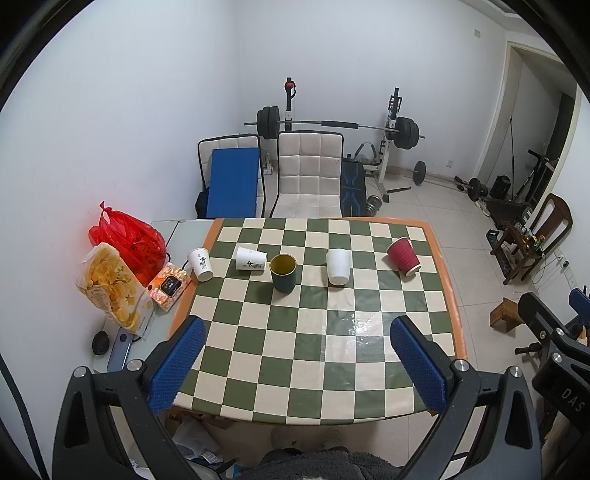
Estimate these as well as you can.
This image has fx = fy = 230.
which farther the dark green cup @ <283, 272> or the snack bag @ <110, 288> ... the dark green cup
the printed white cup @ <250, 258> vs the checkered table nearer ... the checkered table
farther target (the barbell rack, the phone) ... the barbell rack
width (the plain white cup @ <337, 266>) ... 7.2 centimeters
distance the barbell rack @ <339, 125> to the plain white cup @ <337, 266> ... 167.4 centimeters
